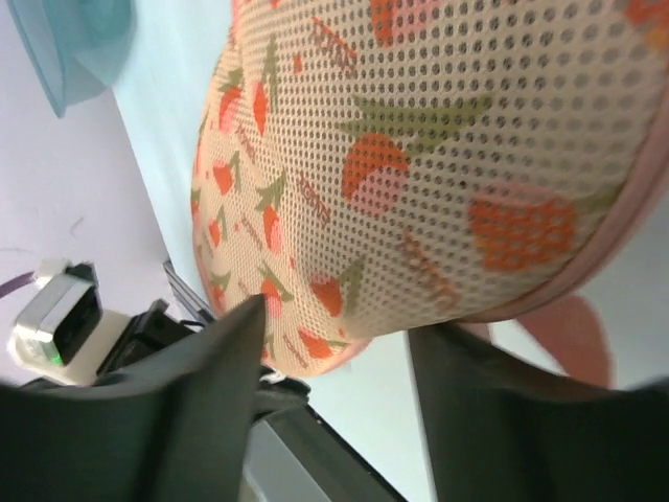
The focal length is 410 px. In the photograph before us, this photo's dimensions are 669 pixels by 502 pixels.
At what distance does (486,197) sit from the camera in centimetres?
8.2

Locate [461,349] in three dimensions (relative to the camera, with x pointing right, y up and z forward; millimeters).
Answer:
(28, -22, 91)

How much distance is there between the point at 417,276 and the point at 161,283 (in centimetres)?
79.9

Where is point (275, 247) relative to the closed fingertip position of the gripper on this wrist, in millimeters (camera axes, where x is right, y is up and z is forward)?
(-21, 18, 5)

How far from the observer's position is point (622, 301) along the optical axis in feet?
0.366

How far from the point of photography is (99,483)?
0.052 m

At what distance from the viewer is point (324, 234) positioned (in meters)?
0.125

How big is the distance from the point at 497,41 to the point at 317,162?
61 mm

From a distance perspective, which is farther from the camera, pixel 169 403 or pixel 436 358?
pixel 436 358

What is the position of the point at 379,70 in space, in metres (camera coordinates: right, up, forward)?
(0.010, 0.042, 0.095)

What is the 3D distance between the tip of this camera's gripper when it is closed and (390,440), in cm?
18.5

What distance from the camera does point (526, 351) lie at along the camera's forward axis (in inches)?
5.85

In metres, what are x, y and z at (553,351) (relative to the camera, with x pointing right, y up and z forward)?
(0.073, -0.034, 0.136)

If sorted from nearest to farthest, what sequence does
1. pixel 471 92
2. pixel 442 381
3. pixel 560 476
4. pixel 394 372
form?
pixel 560 476
pixel 471 92
pixel 442 381
pixel 394 372

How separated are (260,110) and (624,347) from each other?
0.136 meters

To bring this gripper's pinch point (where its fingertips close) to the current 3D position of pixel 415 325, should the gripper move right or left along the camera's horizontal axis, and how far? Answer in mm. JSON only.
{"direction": "right", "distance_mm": 23}

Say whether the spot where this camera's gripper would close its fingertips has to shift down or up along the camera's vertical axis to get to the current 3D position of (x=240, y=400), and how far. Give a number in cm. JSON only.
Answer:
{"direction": "down", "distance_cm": 2.4}

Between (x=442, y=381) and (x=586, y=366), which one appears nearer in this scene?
(x=442, y=381)

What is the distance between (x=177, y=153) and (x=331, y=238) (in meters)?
0.397

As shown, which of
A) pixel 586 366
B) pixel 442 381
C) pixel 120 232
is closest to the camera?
pixel 442 381

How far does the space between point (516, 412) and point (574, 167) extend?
42 mm

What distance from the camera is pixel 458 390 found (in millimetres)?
86

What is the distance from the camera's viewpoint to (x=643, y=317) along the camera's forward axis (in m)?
0.108

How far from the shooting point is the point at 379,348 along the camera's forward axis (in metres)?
0.248

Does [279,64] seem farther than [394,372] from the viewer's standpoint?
No

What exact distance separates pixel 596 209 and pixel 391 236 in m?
0.047

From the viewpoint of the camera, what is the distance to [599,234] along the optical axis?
0.230ft
